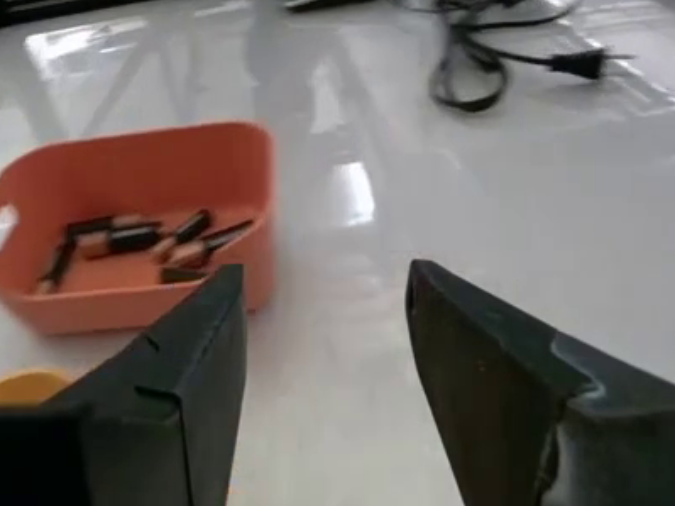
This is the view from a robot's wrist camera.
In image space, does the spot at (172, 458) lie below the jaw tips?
Yes.
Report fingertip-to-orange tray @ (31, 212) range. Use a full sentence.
From the fingertips, the distance to the orange tray comes to 25.3 centimetres.
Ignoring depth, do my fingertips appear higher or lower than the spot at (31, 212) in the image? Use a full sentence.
The fingertips are lower in the image.
